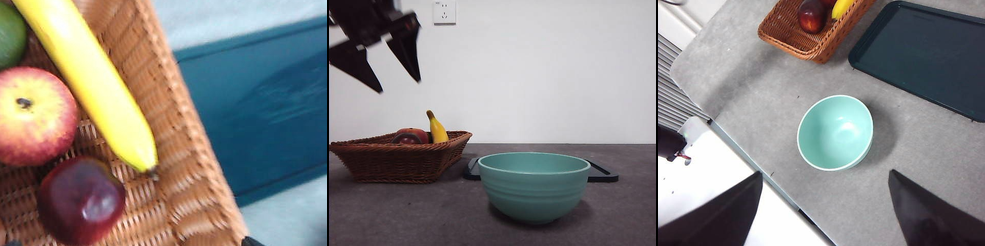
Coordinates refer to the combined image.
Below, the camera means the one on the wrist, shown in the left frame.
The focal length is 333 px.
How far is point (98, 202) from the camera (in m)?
0.22
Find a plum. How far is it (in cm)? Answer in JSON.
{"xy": [81, 201], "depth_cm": 22.2}
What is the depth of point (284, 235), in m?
0.31
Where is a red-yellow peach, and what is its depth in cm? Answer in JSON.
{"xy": [25, 116], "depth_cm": 22.0}
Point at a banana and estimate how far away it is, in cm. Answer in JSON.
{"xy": [87, 79], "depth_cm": 25.7}
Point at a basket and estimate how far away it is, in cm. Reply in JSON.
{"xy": [186, 204], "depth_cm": 26.5}
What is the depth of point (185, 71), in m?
0.33
